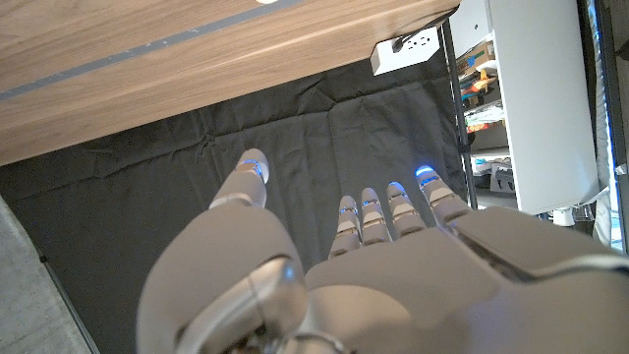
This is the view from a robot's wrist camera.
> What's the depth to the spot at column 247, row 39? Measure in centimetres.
Around 37.4 centimetres.
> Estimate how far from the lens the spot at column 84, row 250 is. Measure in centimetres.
80.4 centimetres from the camera.
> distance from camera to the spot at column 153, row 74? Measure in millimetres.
Somewhere near 398 millimetres.
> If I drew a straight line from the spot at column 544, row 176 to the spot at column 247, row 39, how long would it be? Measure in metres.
Just about 1.800 metres.
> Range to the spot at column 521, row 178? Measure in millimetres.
Its depth is about 1327 millimetres.
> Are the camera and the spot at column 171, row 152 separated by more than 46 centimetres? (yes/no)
yes
